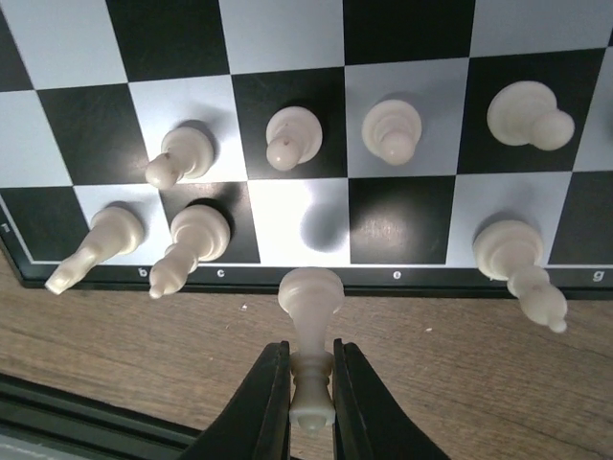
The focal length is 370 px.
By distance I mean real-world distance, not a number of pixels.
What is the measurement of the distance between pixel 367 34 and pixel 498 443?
20.5 cm

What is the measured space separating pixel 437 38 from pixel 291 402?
0.315 feet

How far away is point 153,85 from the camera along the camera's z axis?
0.11m

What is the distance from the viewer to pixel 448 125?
0.10 m

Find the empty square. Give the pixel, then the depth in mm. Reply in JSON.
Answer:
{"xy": [297, 220], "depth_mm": 124}

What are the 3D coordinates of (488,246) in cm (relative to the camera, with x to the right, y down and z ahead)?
(5.6, 0.5, 11.3)

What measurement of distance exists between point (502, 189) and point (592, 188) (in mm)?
24

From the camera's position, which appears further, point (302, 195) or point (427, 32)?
point (302, 195)

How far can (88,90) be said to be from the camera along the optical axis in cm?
11.2

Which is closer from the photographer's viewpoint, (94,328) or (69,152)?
(69,152)

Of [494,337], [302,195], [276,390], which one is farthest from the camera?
[494,337]

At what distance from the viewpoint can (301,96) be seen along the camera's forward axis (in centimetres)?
10.4

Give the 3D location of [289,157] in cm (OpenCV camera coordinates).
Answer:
(-0.4, -1.7, 8.8)

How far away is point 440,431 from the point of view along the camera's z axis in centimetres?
19.3

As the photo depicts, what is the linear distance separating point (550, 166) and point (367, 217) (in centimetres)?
5.3

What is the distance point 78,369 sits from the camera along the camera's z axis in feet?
0.68

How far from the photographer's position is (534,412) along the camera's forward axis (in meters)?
0.18

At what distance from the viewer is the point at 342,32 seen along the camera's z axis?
0.312 ft
